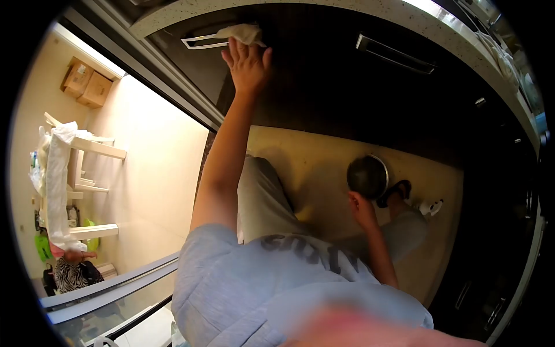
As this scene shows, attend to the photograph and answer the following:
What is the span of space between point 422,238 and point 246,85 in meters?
0.67

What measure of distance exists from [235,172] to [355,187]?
26.52 inches

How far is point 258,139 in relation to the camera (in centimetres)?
94.0

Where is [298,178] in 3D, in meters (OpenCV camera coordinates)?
(0.089, 0.009, 0.902)

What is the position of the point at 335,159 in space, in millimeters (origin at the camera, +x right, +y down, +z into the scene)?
(277, -89, 877)

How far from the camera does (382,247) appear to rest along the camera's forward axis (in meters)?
0.38

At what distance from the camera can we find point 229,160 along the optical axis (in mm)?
304

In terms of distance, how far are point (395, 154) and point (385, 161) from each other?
79 mm

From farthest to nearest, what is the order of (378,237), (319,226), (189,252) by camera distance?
(319,226) > (378,237) > (189,252)

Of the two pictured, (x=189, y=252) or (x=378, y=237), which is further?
(x=378, y=237)

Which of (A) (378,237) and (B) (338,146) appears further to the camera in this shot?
(B) (338,146)

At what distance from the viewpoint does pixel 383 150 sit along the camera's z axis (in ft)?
2.82

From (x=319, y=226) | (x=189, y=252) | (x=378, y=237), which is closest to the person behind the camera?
(x=189, y=252)

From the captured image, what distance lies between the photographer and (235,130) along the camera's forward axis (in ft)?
1.03

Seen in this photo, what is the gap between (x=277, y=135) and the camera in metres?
0.93

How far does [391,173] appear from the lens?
2.822ft

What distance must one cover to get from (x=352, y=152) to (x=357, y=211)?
498 millimetres

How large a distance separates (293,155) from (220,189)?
65.8cm

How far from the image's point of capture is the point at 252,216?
18.87 inches

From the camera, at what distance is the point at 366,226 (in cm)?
41.5

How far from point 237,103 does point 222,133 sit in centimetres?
6.9

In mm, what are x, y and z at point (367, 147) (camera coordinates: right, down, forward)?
(472, -158, 875)
